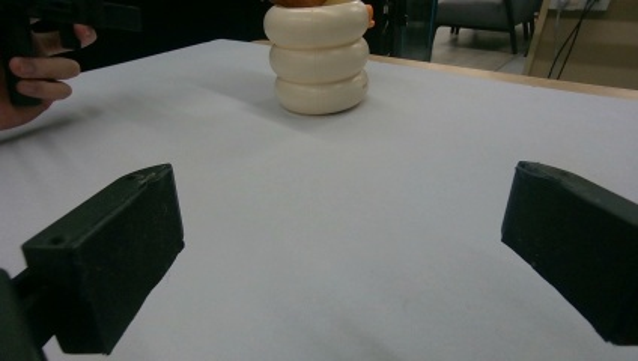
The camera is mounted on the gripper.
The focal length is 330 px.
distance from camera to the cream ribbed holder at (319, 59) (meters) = 0.303
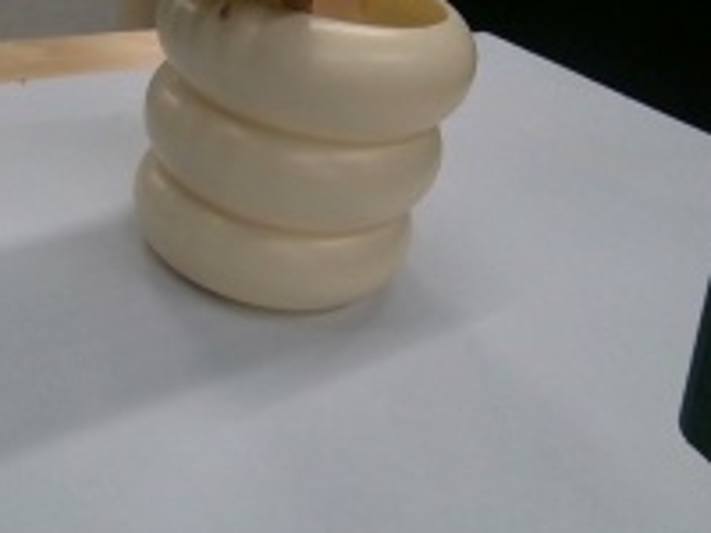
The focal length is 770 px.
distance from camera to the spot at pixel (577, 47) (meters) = 1.194
